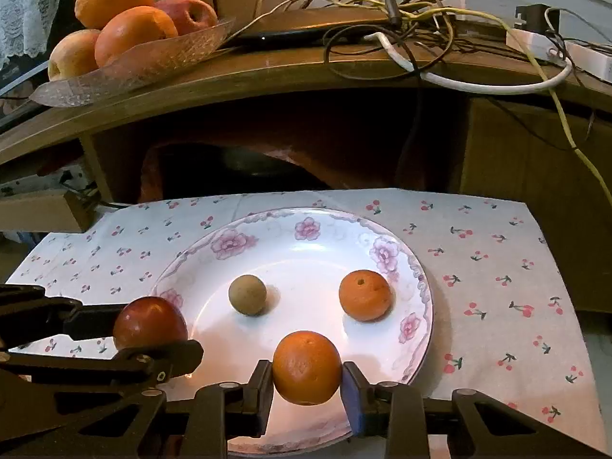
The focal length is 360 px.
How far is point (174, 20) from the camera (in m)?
0.269
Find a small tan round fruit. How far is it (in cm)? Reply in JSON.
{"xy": [246, 294], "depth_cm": 22.7}
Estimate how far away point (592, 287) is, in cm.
32.7
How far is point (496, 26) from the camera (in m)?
0.400
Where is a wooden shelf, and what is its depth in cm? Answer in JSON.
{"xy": [304, 70], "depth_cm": 24.8}
